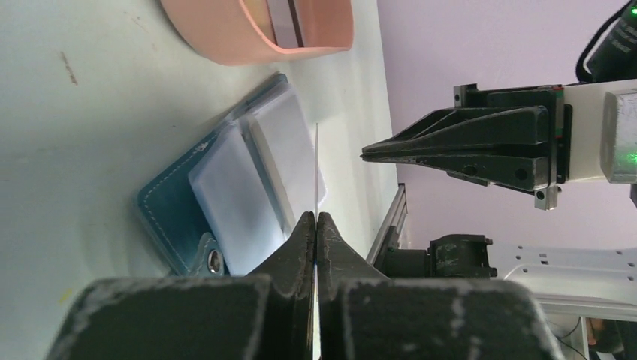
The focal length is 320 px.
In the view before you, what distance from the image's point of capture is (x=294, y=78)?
269mm

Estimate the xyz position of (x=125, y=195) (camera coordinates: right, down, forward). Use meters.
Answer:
(-0.075, 0.005, 0.124)

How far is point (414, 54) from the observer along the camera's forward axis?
2.255ft

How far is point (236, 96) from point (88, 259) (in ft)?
0.390

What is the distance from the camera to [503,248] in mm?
443

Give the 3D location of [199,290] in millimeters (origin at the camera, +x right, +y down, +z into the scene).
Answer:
(-12, 11, 33)

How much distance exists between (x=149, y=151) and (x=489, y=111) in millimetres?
214

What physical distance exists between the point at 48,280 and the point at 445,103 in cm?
72.3

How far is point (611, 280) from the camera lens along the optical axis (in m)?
0.386

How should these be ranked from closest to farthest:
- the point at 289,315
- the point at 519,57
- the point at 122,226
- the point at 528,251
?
the point at 289,315 < the point at 122,226 < the point at 528,251 < the point at 519,57

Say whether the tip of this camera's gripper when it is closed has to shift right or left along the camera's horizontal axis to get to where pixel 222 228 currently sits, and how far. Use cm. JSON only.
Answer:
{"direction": "left", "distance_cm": 4.3}

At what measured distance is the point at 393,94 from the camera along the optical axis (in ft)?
2.384

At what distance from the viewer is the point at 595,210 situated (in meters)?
0.660

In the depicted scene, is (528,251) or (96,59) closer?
(96,59)

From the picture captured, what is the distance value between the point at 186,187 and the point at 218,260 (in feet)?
0.121

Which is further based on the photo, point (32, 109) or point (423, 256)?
point (423, 256)

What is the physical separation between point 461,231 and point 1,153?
2.663 ft

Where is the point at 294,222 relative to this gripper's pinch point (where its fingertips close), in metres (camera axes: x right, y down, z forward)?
(-0.016, 0.011, 0.076)

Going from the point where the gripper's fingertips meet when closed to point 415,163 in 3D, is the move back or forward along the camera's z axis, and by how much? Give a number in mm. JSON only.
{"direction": "forward", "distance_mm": 91}

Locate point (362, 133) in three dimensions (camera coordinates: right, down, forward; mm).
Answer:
(60, -68, 461)

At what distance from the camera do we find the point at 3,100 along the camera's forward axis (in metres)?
0.092

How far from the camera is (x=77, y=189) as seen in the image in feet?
0.355

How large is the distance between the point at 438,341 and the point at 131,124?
0.447 feet

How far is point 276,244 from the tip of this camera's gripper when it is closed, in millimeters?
64

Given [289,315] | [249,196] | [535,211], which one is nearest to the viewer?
[289,315]

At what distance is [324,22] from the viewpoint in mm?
287

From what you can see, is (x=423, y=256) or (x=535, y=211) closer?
(x=423, y=256)
